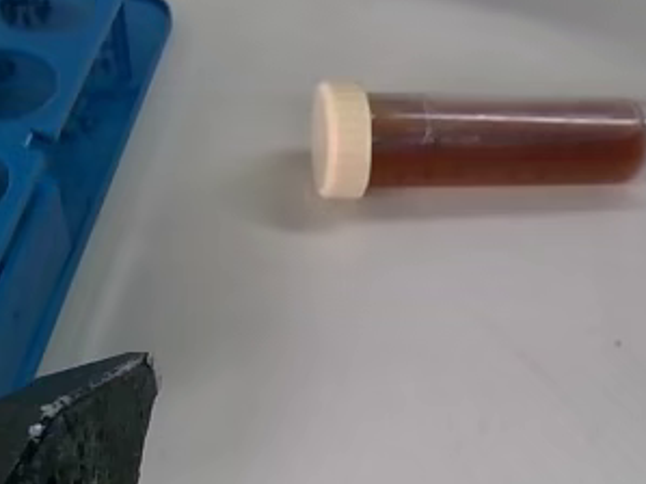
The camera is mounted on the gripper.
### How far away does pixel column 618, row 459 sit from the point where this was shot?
8.3 inches

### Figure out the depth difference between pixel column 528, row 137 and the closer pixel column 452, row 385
1.3 inches

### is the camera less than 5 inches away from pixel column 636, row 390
no

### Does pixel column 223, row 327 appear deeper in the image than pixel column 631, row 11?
no

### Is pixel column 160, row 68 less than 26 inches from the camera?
yes

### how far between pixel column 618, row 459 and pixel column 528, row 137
3.9 inches

